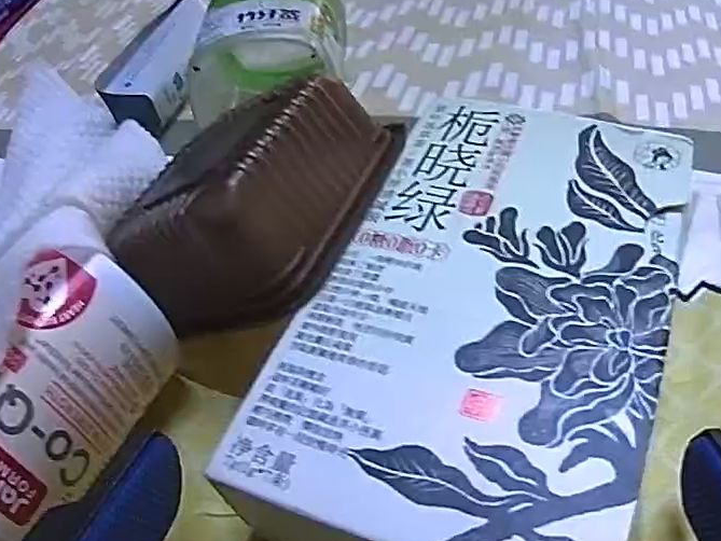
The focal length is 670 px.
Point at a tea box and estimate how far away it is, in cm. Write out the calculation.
Location: (467, 352)
Edges: (299, 311), (658, 395)
Size in pixels = √((658 - 299)² + (395 - 311)²) = 369 px
True size ≈ 6.8 cm
Distance = focal length × true size / size in pixels = 670 × 6.8 / 369 = 12.3 cm
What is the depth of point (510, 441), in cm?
10.3
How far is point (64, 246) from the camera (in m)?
0.121
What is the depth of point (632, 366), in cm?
11.1
